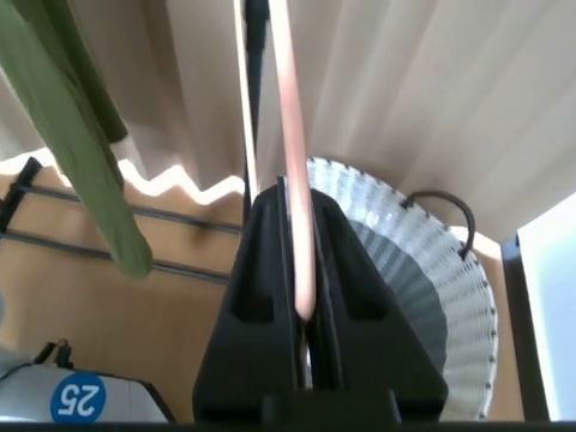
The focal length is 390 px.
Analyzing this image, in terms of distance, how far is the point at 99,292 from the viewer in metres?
1.037

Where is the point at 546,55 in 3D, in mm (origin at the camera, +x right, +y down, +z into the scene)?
(470, -292, 733)

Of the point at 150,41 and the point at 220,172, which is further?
the point at 220,172

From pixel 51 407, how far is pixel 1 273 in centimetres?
53.1

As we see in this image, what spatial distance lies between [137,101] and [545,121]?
88.5 centimetres

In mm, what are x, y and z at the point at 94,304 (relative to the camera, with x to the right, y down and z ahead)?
(-525, 239, 1023)

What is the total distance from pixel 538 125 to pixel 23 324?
133.3 centimetres

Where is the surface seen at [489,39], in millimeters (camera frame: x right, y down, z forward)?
(361, -319, 720)

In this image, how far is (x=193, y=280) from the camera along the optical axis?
1.087m

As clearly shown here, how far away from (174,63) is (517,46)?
641mm

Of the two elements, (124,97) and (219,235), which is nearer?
(124,97)

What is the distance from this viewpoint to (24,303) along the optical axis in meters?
0.999

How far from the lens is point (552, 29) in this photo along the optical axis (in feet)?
2.272

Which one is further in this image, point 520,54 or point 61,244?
point 61,244

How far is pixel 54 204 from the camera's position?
3.669 feet

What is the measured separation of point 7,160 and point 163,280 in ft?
2.021

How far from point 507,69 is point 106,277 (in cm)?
107.0

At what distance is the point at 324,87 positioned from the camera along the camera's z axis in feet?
2.735

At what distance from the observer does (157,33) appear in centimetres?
69.2

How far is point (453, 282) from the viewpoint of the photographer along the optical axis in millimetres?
740

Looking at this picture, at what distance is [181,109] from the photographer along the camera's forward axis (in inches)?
34.67
